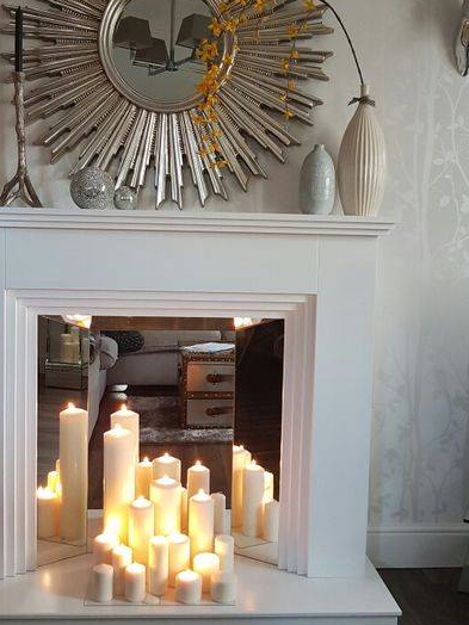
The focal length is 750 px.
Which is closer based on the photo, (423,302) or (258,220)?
(258,220)

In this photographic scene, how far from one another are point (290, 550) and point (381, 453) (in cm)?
51

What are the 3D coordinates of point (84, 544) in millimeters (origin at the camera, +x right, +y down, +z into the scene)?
(-503, 776, 2517)

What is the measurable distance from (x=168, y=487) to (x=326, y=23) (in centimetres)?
163

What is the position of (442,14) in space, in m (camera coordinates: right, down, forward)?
(0.71, -1.02, 2.59)

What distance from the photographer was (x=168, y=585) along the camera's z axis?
2362mm

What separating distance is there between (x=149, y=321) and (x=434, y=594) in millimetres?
1323

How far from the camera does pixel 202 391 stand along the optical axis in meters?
2.49

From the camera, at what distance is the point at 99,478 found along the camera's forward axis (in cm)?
249

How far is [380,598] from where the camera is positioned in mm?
2324

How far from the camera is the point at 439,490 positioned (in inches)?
109

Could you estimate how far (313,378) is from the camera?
237 centimetres

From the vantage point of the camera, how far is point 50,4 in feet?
8.02

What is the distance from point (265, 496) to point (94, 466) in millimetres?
580

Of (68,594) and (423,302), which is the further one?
(423,302)

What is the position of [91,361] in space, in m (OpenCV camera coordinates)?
(-0.46, 0.16, 2.42)

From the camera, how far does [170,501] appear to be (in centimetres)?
238

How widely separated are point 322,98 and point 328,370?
0.93 m

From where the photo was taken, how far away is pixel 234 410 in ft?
8.18

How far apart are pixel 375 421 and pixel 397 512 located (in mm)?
347
